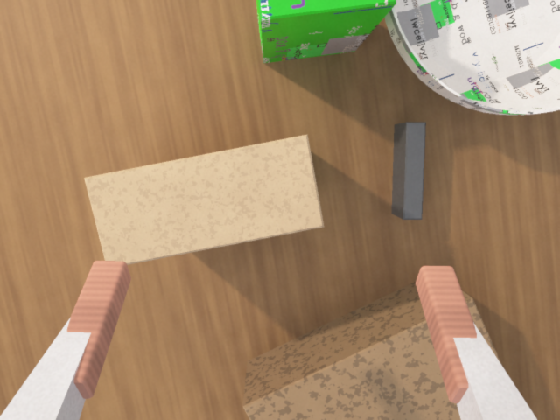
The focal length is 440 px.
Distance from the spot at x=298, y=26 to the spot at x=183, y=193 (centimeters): 8.7
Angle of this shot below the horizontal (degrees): 82
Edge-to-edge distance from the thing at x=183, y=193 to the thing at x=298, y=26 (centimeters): 4.6
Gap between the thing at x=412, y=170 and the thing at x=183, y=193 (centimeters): 5.3
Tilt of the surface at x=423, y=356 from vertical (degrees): 90
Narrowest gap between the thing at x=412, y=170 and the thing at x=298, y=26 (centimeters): 4.9
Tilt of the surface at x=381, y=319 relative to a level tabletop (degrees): 90
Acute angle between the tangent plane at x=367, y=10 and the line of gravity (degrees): 1
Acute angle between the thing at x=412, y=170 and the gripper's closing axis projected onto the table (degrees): 89
